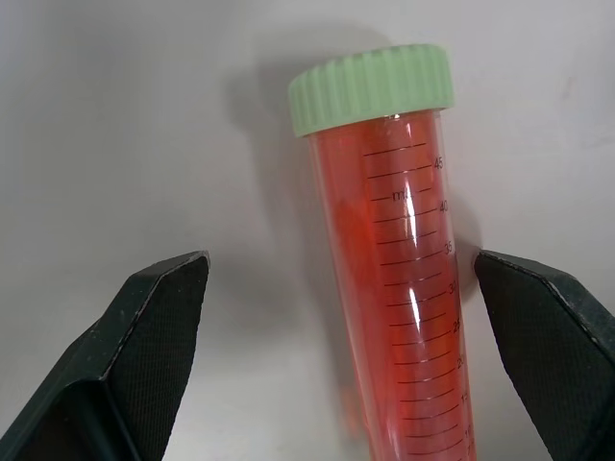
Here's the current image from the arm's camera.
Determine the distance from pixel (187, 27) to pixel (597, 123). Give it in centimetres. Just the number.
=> 10.4
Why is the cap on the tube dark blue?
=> The cap isn't dark blue; it is light green.
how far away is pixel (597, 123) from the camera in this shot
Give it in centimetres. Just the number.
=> 9.3
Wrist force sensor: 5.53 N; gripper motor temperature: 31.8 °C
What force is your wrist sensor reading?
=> 5.53 N
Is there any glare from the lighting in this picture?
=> Yes, there are bright white reflections on the shiny surface of the tube.
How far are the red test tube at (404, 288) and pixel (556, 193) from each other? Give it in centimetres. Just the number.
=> 5.0
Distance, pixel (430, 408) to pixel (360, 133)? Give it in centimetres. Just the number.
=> 6.7
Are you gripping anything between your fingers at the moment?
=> No, my fingers are open on either side of a tube, and I'm not gripping it.
